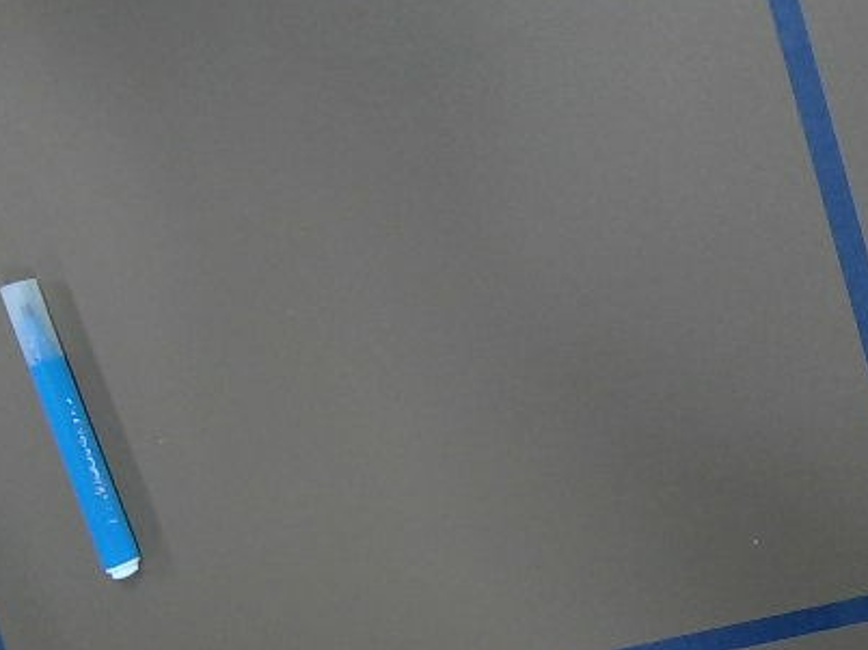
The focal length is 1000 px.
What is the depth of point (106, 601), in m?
0.439
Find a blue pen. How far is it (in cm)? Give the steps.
Position in the image: (22, 299)
Endpoints: (17, 283), (127, 576)
Span in the image = sqrt((127 - 17)^2 + (576 - 283)^2) = 313 px
Physical span ≈ 13.3 cm
Distance = focal length * physical span / span in the image = 1000 * 13.3 / 313 = 42.5 cm
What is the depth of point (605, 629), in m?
0.396
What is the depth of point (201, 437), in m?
0.423
